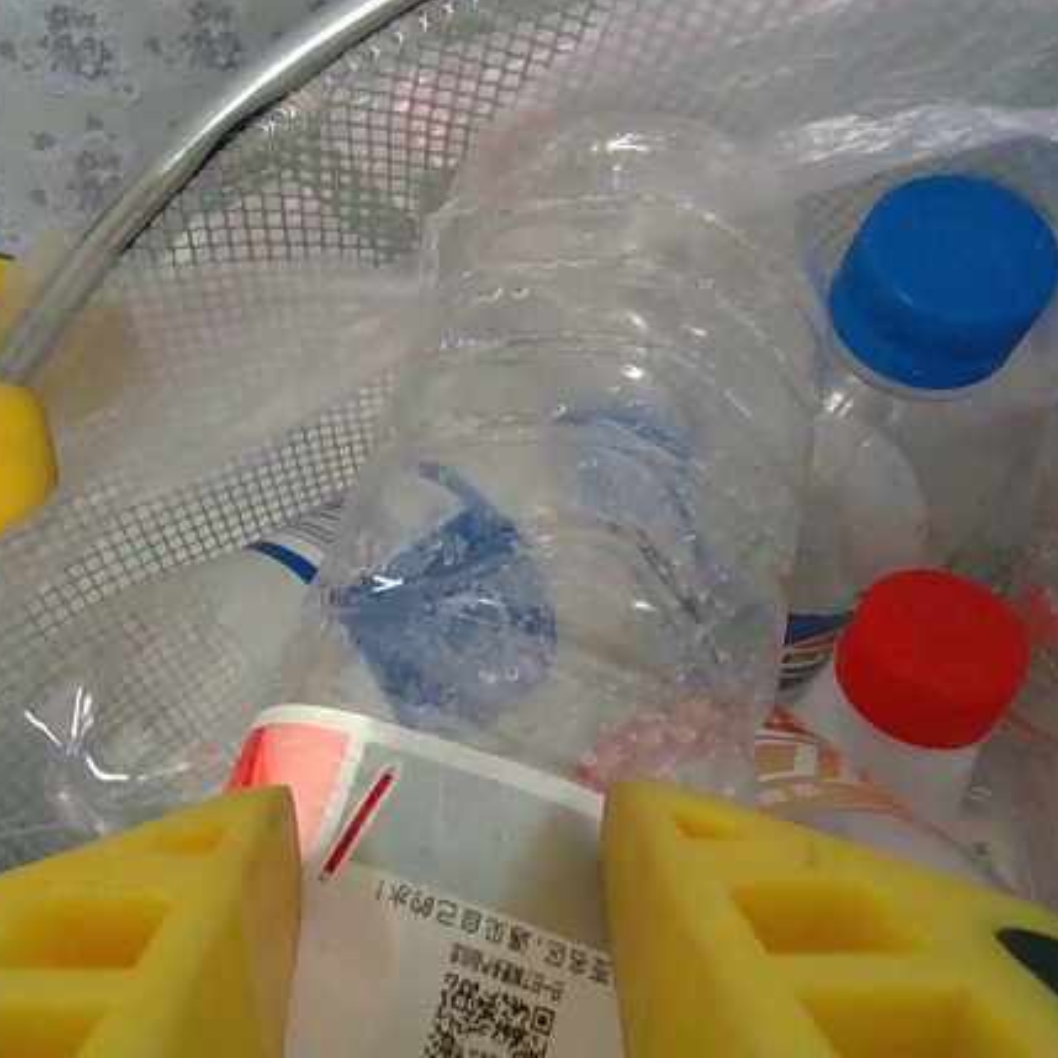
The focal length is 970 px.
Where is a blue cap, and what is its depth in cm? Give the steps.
Position in the image: (950, 270)
Endpoints: (893, 379), (997, 186)
Size in pixels = sqrt((997 - 893)^2 + (379 - 186)^2) = 219 px
Real size ≈ 3.2 cm
Depth = focal length * real size / size in pixels = 970 * 3.2 / 219 = 14.2 cm
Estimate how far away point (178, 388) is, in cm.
17.5
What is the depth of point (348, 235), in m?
0.167
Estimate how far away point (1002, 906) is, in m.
0.066
